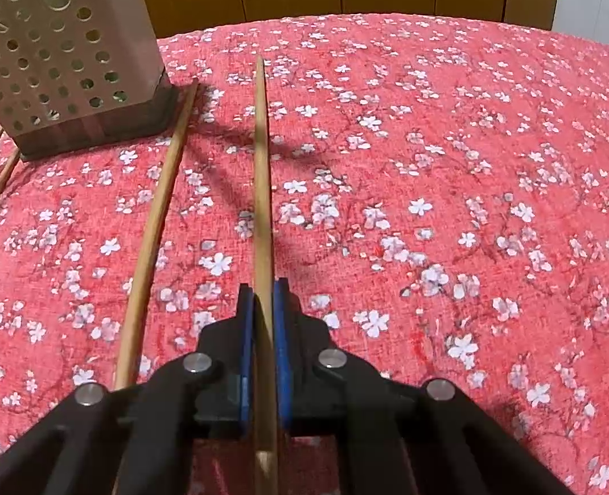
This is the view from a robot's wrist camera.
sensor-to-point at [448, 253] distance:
5.5 inches
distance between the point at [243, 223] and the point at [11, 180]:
7.5 inches
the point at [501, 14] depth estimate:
45.5 inches
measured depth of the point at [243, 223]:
6.1 inches
